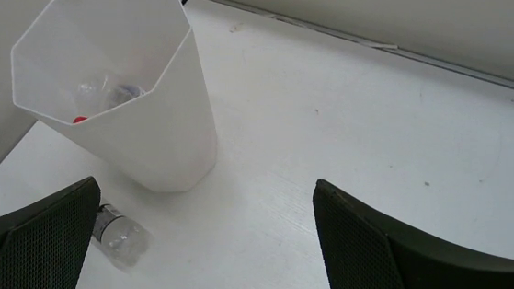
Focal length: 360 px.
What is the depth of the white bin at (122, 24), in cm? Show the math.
Real size ≈ 25.9 cm
Edges: (42, 12), (212, 118)
Size in pixels = √((212 − 42)² + (118 − 12)²) = 200 px
Depth = focal length × real size / size in pixels = 360 × 25.9 / 200 = 46.6 cm
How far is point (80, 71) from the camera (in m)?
0.51
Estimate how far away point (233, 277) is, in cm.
53.0
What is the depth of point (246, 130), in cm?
64.3
